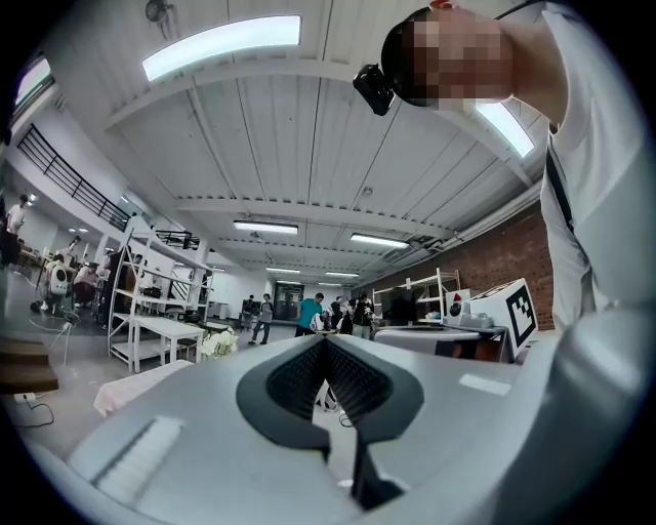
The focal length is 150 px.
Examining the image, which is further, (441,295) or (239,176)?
(441,295)

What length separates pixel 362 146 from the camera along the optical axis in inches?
60.06

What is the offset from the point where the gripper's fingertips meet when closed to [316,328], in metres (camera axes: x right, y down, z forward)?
(-0.263, 1.602, 3.466)

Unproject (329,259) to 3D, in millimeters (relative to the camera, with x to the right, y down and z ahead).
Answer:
(96, -22, 5313)

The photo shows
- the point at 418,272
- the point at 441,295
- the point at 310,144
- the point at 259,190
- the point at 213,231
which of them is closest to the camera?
the point at 310,144

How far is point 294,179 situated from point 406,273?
172.93 inches

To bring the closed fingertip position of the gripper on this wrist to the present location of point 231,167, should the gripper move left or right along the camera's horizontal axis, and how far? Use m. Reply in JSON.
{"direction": "left", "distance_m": 1.352}

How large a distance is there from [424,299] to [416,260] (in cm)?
150.6

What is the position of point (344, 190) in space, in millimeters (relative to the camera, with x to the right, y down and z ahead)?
(280, -1087, 2260)

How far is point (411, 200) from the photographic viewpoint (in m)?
2.346

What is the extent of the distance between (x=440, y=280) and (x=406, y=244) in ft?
3.330

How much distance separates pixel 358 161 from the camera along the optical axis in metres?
1.745

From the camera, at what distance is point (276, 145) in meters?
1.531

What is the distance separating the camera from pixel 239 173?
1.917 metres

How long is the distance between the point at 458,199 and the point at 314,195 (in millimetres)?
2520

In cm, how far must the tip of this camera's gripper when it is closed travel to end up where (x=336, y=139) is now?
196.2

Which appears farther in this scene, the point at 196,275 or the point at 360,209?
the point at 196,275

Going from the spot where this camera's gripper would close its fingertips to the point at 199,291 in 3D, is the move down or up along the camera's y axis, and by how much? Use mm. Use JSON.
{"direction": "down", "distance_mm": 739}

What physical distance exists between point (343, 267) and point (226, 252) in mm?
4196

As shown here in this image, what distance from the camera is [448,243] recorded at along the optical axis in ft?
9.436

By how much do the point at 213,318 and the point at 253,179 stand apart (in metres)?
6.792

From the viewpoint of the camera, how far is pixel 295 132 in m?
1.390

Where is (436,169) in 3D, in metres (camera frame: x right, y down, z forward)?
(1.489, -1.240, 1.675)

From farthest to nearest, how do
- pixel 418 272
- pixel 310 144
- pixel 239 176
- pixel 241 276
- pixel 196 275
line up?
pixel 241 276 → pixel 418 272 → pixel 196 275 → pixel 239 176 → pixel 310 144

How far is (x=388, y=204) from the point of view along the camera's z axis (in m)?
2.518

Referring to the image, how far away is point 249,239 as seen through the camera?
4.235 meters

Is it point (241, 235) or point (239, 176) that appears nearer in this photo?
point (239, 176)
